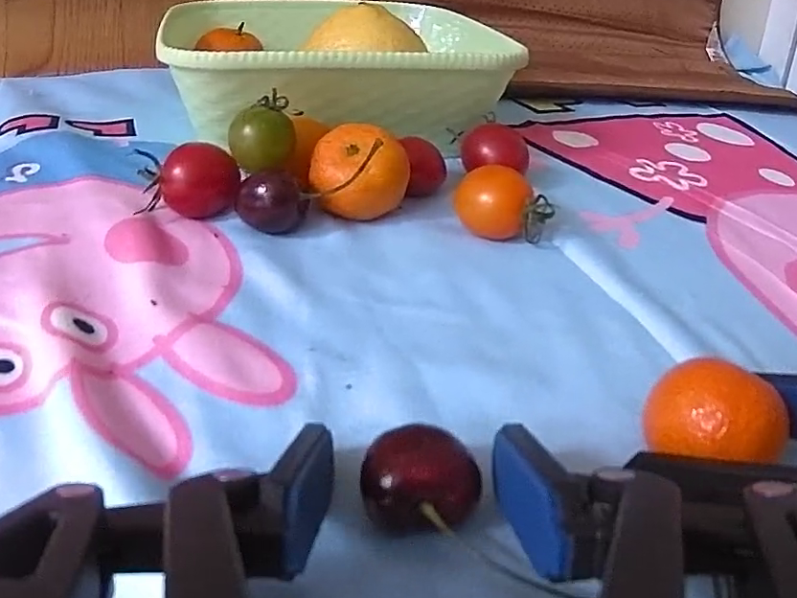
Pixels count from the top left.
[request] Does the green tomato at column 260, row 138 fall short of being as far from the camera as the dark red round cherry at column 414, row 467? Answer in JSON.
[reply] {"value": "no"}
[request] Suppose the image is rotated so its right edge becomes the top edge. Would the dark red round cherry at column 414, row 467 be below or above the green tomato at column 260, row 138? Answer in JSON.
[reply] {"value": "above"}
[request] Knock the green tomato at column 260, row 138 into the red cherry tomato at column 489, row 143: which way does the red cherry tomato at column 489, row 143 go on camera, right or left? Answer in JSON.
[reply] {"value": "right"}
